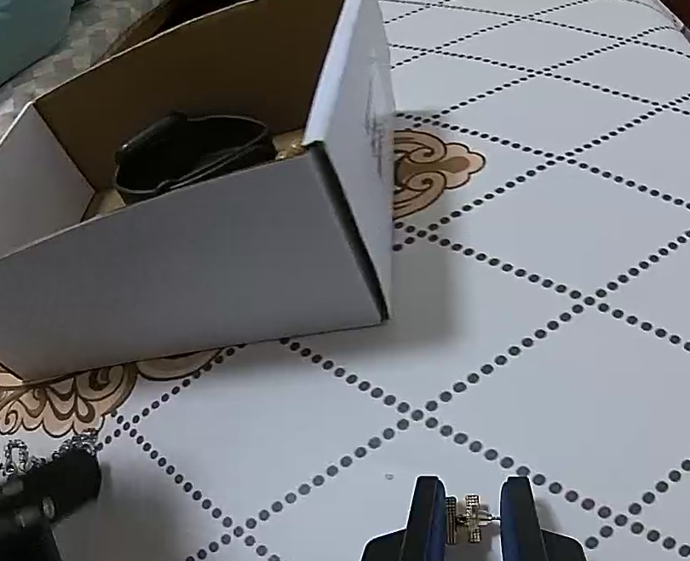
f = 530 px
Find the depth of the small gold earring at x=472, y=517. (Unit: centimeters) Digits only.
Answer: 11.9
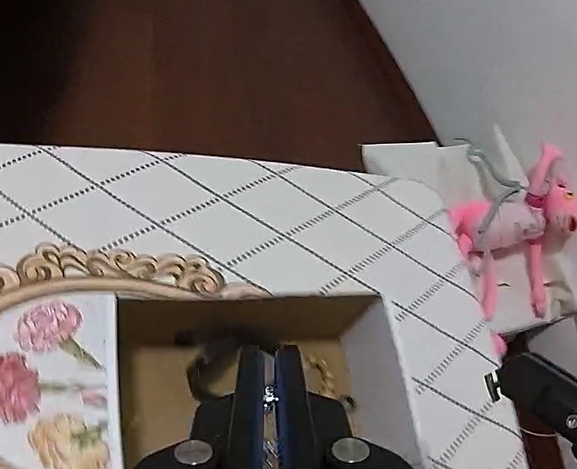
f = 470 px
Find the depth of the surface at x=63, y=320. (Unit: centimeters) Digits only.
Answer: 29.8
